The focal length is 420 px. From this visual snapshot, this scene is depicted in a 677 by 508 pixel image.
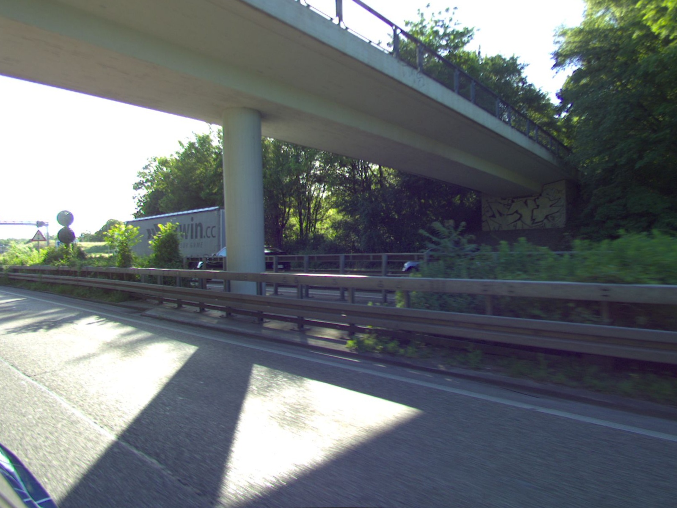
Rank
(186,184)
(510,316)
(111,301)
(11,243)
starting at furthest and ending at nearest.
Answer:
(186,184), (11,243), (111,301), (510,316)

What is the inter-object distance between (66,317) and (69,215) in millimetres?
10505

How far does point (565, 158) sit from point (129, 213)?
200 ft

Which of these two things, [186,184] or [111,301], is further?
[186,184]

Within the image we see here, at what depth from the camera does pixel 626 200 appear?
1999cm

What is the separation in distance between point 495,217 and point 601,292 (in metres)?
25.3

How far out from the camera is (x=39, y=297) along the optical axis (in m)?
17.3

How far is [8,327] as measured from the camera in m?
9.71

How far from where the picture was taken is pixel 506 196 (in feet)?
90.0

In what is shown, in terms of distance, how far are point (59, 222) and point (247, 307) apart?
618 inches

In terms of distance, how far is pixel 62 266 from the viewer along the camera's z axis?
19630mm

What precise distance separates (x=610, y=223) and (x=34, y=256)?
1328 inches

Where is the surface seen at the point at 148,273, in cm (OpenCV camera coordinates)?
(-571, 58, 1277)

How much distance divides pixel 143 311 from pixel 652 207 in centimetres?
2091

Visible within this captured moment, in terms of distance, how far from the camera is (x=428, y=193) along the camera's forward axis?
83.3 ft

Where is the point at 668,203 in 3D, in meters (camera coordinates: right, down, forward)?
(14.47, -2.16, 18.30)

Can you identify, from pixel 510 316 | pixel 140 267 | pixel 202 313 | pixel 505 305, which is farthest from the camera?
pixel 140 267

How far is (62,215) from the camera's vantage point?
1950cm

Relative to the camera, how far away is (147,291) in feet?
40.8

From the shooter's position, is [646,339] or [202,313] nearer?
[646,339]

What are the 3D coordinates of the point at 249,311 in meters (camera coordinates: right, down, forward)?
(-1.90, 1.21, 9.13)

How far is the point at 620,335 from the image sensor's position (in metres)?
4.28

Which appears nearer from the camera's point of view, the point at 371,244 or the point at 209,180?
the point at 371,244
